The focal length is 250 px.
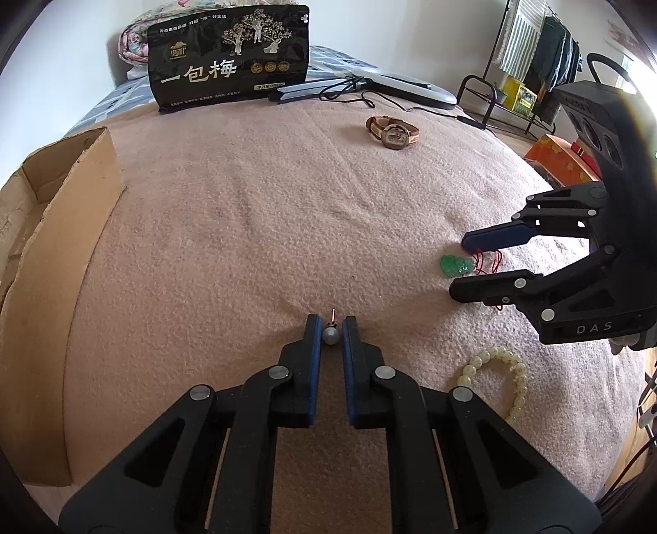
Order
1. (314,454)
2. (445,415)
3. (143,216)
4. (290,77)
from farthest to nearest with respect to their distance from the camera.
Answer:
(290,77), (143,216), (314,454), (445,415)

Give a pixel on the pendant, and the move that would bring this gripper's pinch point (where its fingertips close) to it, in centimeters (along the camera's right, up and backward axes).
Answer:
(454, 265), offset (8.7, 3.0, -3.0)

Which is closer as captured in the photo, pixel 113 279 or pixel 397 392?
pixel 397 392

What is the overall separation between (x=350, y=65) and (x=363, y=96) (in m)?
0.507

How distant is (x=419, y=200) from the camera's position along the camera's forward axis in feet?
0.658

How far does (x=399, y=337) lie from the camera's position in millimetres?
125

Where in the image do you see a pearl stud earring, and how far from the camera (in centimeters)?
(331, 335), 11.6 centimeters

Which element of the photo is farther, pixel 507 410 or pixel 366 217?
pixel 366 217

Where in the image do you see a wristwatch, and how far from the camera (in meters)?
[392,134], 0.252 meters

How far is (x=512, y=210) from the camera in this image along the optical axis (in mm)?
222

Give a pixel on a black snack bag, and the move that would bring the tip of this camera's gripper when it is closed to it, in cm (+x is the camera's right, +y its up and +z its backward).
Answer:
[230, 54], offset (-13.8, 32.2, -11.7)

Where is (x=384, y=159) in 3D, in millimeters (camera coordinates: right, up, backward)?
(54, 98, -233)

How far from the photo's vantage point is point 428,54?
130.4 cm

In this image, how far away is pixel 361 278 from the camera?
14.4 centimetres

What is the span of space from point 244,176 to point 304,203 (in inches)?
2.30

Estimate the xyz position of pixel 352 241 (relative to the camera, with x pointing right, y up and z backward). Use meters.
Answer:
(0.015, 0.011, -0.161)

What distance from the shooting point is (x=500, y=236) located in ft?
0.501

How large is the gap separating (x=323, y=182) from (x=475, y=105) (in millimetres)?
2343

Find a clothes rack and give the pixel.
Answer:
(530, 49)

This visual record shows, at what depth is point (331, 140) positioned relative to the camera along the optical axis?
24.5cm

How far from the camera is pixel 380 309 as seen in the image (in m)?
0.134

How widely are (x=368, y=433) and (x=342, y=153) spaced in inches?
8.89

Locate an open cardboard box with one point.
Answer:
(49, 263)
